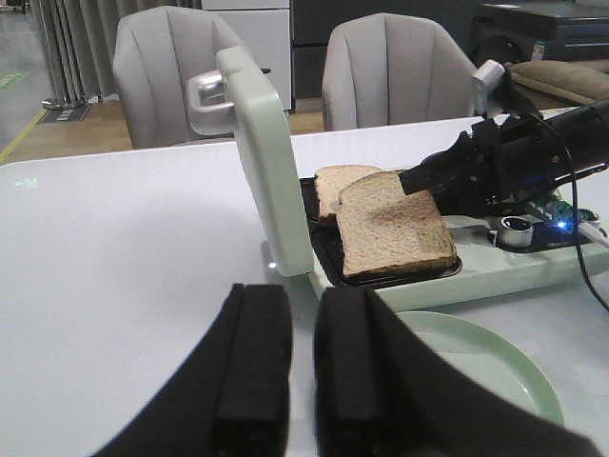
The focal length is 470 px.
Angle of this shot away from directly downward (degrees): 59
